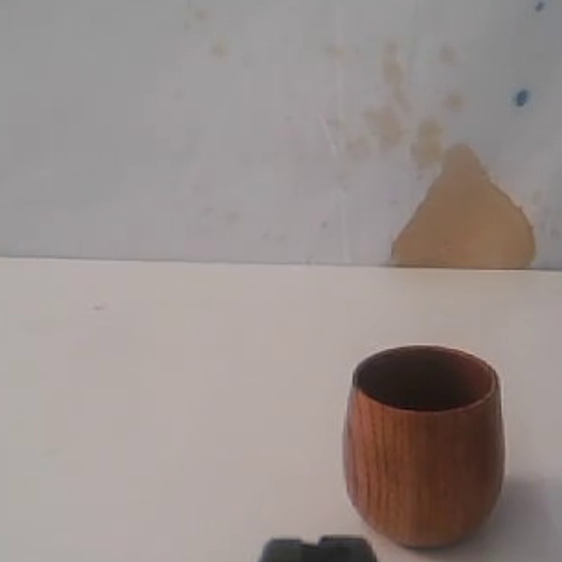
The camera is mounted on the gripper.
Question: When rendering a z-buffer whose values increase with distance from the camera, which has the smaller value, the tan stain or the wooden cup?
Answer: the wooden cup

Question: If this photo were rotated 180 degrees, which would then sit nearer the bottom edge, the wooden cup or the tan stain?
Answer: the tan stain

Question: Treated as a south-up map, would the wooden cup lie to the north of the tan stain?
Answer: yes

